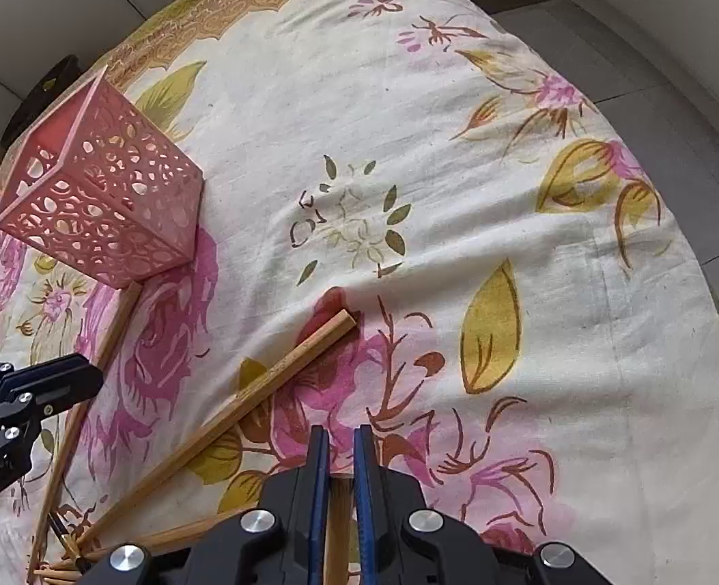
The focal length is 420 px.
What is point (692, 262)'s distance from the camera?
0.135 meters

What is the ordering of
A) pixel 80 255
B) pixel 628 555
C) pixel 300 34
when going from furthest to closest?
1. pixel 300 34
2. pixel 80 255
3. pixel 628 555

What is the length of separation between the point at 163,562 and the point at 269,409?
0.363ft

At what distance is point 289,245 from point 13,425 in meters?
0.154

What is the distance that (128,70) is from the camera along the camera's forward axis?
371mm

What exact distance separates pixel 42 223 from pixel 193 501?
6.16 inches

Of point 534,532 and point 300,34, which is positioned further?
point 300,34

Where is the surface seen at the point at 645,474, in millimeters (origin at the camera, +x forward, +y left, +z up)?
(113, -103, -61)

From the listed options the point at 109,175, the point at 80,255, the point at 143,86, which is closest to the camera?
the point at 109,175

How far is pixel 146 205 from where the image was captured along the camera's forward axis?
0.191 metres

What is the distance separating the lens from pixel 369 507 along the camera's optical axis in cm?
7.6

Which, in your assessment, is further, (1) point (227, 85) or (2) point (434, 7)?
(1) point (227, 85)

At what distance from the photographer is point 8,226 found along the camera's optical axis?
6.17 inches

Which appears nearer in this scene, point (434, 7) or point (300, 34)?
point (434, 7)

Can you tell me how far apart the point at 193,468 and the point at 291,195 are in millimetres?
146

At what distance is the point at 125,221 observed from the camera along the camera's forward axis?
0.182 meters

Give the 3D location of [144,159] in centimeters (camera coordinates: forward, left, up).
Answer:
(19.4, 11.1, 7.3)

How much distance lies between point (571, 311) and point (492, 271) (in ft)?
0.116

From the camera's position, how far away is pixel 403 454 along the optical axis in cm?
14.8

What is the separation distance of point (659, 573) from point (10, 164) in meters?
0.748

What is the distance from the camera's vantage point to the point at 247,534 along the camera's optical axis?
0.069 meters

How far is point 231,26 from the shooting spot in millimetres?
330

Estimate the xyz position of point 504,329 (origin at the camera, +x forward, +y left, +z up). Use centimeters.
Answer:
(15.3, -5.5, -1.3)
